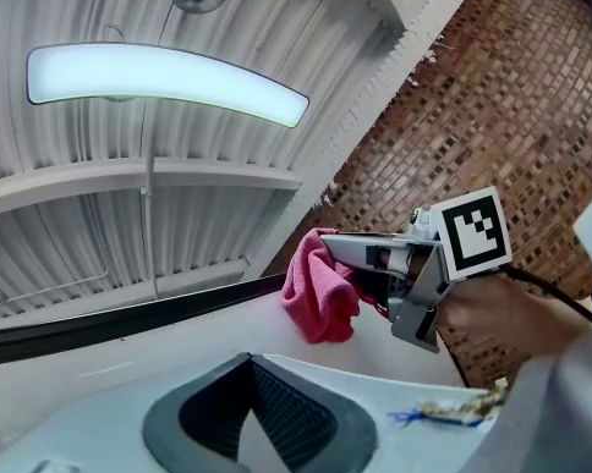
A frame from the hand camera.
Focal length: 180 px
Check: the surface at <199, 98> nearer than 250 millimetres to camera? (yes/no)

No

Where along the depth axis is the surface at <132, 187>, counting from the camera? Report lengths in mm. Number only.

794

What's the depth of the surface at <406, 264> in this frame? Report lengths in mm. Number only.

163

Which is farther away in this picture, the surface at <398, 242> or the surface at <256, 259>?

surface at <256, 259>

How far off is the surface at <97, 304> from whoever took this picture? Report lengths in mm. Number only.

1157

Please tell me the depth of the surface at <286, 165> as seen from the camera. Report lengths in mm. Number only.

1747

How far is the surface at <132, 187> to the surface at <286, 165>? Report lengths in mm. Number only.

1304

